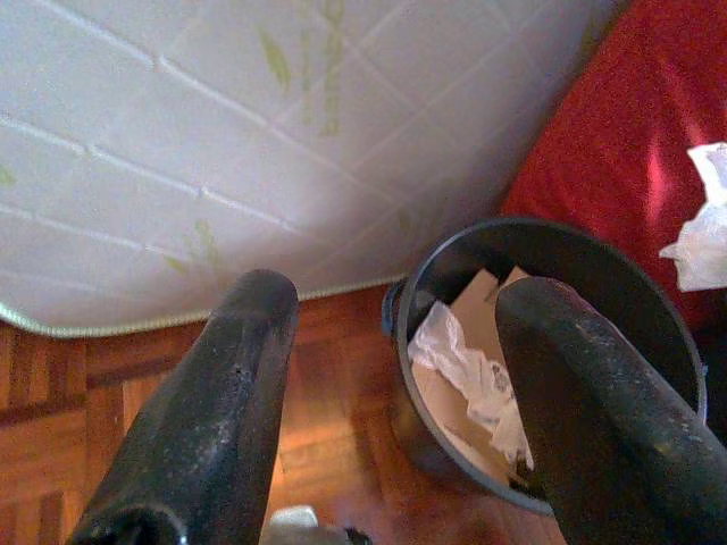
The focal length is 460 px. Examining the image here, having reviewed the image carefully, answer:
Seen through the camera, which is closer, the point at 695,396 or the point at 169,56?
the point at 169,56

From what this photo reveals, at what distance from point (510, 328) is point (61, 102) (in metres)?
0.366

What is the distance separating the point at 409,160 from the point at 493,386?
0.911ft

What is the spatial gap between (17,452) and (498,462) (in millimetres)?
602

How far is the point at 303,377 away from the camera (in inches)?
26.06

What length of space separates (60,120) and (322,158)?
21.9 cm

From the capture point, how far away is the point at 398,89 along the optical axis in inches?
15.98

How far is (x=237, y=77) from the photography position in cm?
34.9

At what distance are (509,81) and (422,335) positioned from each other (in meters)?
0.288

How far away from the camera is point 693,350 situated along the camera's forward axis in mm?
429

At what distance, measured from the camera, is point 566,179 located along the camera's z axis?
456 mm

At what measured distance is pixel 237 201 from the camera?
0.476 metres

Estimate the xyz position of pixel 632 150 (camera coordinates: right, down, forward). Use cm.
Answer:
(22.9, -10.5, 38.8)

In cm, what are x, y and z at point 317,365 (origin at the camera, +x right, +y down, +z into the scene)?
(-7.2, 13.6, 67.2)

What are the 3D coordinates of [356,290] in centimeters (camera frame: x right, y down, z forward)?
(-1.7, 2.8, 73.7)

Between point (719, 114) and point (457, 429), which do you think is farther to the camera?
point (457, 429)

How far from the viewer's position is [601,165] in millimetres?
416

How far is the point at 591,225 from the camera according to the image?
0.470 meters

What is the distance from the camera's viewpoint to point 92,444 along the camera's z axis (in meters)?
0.594

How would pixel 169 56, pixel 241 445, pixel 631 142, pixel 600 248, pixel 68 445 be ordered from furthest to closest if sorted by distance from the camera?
pixel 68 445 → pixel 600 248 → pixel 631 142 → pixel 169 56 → pixel 241 445

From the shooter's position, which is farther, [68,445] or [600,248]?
[68,445]

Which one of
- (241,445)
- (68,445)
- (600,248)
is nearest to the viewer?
(241,445)

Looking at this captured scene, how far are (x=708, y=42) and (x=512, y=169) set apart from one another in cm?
27.3
